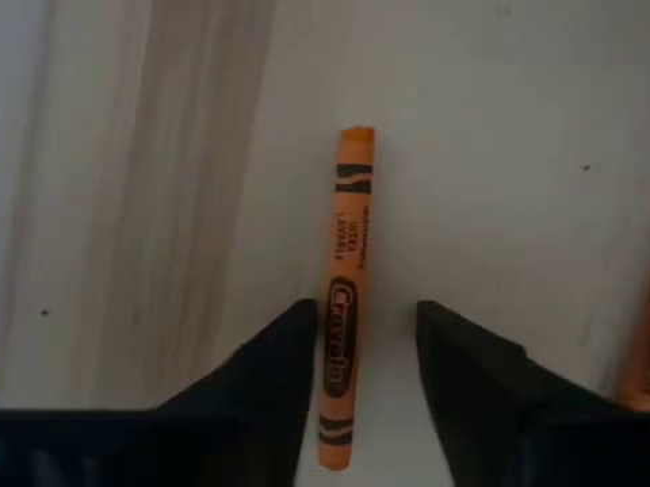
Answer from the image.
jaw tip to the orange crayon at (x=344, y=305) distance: 20 millimeters
